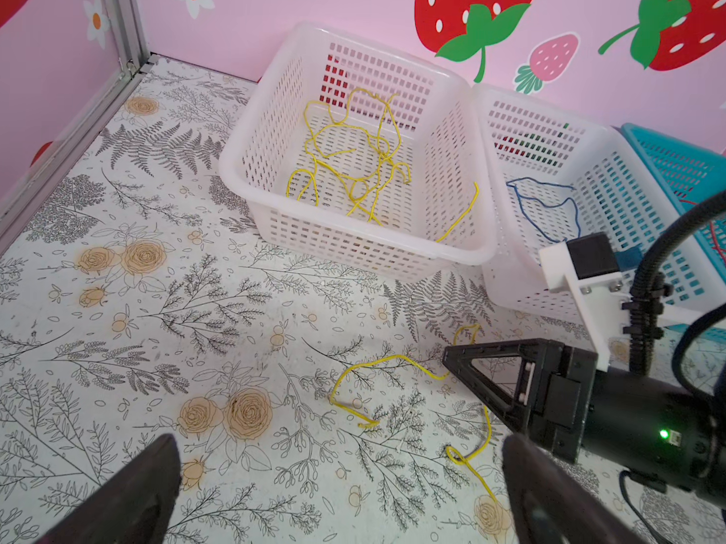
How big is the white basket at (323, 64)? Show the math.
Physical span ≈ 26.5 cm
Edge pixels: (240, 118), (490, 193)
Apparent span = √((490 - 240)² + (193 - 118)²) = 261 px
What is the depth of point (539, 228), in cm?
50.9
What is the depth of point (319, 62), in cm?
49.8
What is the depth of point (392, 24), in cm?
50.8
